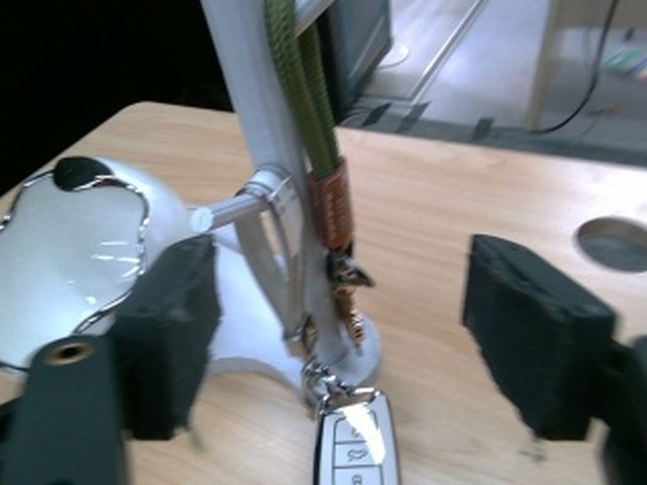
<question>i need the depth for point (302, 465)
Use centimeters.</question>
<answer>Approx. 22.4 centimetres</answer>
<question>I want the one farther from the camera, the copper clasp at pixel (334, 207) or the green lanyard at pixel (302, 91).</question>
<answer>The copper clasp</answer>
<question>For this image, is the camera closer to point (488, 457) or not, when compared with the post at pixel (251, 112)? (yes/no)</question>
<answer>No</answer>
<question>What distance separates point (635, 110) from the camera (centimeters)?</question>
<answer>Approx. 140.6 centimetres</answer>
